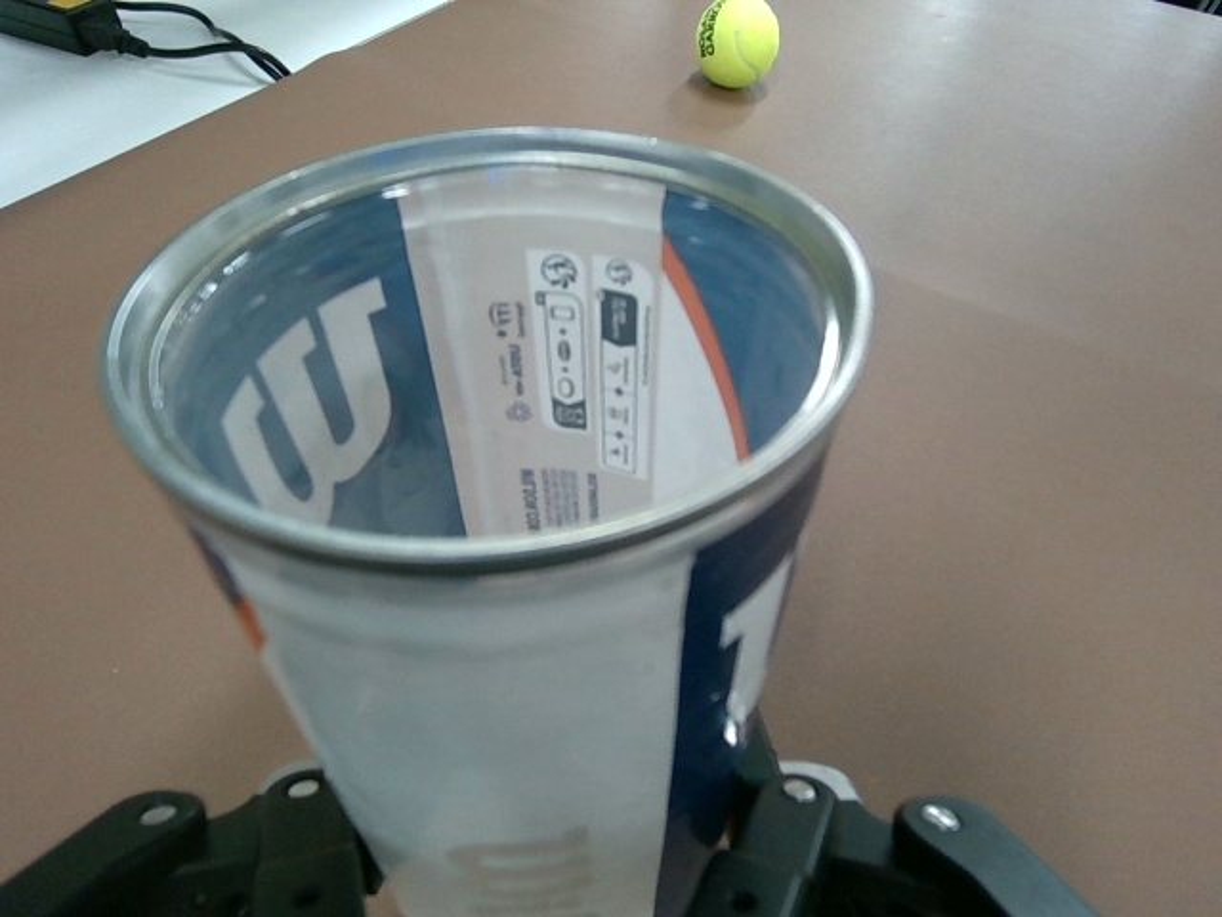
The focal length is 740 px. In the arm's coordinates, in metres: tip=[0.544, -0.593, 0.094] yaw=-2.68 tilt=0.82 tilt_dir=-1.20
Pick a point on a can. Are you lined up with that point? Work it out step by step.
Can: at (518, 499)
Going straight down, the gripper lands at: (559, 858)
Gap right in the picture ≈ -0.015 m
Gap up in the picture ≈ 0.046 m
Picture right, in the arm's axes = (cos(yaw), sin(yaw)) = (cos(-2.68), sin(-2.68)) = (-0.895, -0.445)
Picture up, in the arm's axes = (-sin(yaw), cos(yaw)) = (0.445, -0.895)
Move = gap right * picture right + gap up * picture up = -0.015 * (-0.895, -0.445) + 0.046 * (0.445, -0.895) = (0.034, -0.034) m
Goal = tip + move = (0.544, -0.593) + (0.034, -0.034) = (0.578, -0.627) m
Length of the move = sqrt(0.034^2 + (-0.034)^2) = 0.048 m
Lined up (within 0.02 m)? 0.048 >= 0.02, so no
